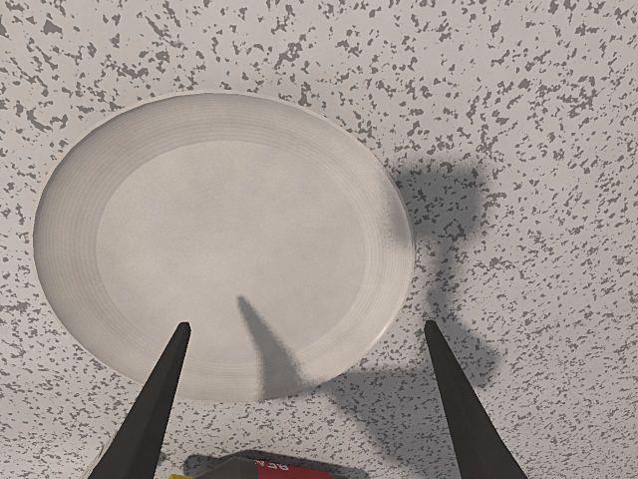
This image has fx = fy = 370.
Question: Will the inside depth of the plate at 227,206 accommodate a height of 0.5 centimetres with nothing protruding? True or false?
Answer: True

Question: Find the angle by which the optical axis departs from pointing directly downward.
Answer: 31 degrees

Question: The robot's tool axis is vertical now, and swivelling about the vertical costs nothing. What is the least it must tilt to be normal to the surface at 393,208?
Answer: 34 degrees

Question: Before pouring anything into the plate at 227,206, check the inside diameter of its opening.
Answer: 16.9 centimetres

